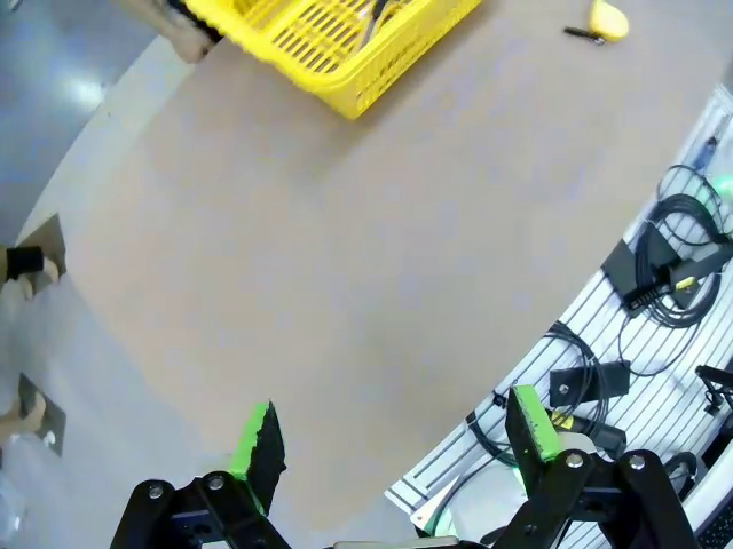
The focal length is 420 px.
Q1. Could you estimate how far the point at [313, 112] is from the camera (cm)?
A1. 49.7 cm

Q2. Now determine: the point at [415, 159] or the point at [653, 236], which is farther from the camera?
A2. The point at [653, 236]

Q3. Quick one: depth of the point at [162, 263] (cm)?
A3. 52.3 cm

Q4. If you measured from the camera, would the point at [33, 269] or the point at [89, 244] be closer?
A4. The point at [89, 244]

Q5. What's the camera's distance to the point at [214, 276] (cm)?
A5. 51.4 cm

